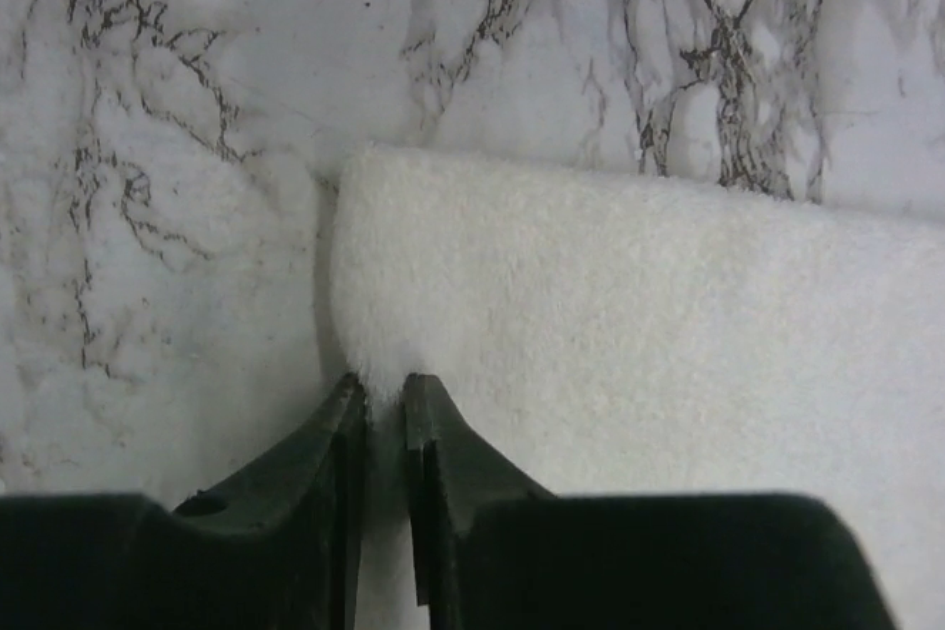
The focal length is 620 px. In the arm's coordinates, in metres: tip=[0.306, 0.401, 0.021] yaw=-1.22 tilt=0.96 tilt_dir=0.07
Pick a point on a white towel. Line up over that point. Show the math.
White towel: at (683, 337)
Going straight down, the gripper lands at: (379, 382)
Gap right in the picture ≈ 0.090 m
Gap up in the picture ≈ 0.011 m
Picture right, in the arm's axes = (cos(yaw), sin(yaw)) = (cos(-1.22), sin(-1.22)) = (0.344, -0.939)
Picture up, in the arm's axes = (-sin(yaw), cos(yaw)) = (0.939, 0.344)
Move = gap right × picture right + gap up × picture up = 0.090 × (0.344, -0.939) + 0.011 × (0.939, 0.344) = (0.041, -0.081) m
Target = tip + move = (0.306, 0.401) + (0.041, -0.081) = (0.347, 0.320) m
Distance to move = √(0.041² + (-0.081)²) = 0.091 m
Lined up before the move (within 0.02 m)? 0.091 ≥ 0.02, so no
